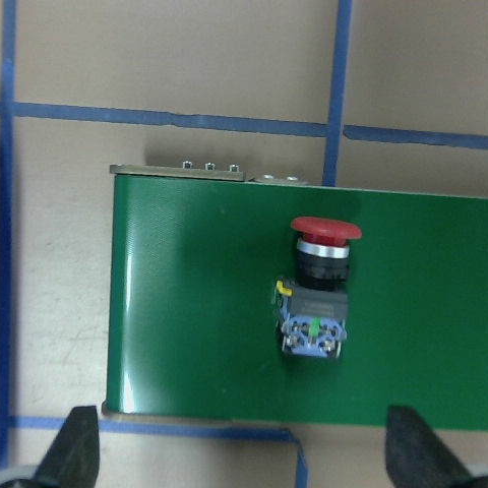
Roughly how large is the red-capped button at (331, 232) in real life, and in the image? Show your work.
True span ≈ 4.0 cm
Edges: (292, 227), (360, 237)
Span in pixels = √((360 - 292)² + (237 - 227)²) = 69 px
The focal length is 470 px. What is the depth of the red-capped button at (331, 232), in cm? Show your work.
Distance = focal length × true span / span in pixels = 470 × 4.0 / 69 = 27.2 cm
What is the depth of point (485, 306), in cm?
29.9
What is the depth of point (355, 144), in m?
0.353
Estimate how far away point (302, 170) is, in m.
0.355
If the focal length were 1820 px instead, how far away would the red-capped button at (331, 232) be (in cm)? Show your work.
Distance = focal length × true span / span in pixels = 1820 × 4.0 / 69 = 105.5 cm
